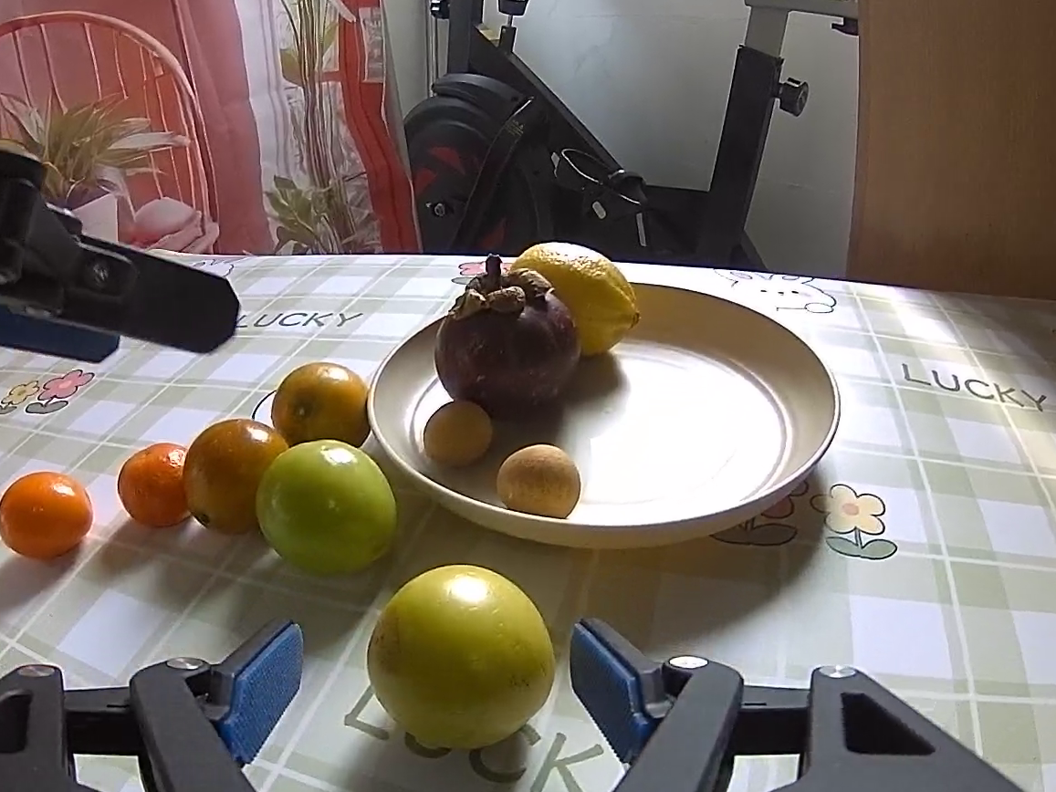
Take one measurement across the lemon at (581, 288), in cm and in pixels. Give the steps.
True span ≈ 5.6 cm
Edges: (544, 244), (622, 337)
Apparent span = √((622 - 544)² + (337 - 244)²) = 121 px
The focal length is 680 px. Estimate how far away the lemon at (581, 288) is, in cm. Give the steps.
Distance from the camera = focal length · true span / apparent span = 680 · 5.6 / 121 = 31.5 cm
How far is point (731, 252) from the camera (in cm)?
92.2
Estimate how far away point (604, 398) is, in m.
0.29
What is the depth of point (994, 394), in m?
0.26
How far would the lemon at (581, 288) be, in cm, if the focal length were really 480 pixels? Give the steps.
Distance from the camera = focal length · true span / apparent span = 480 · 5.6 / 121 = 22.2 cm
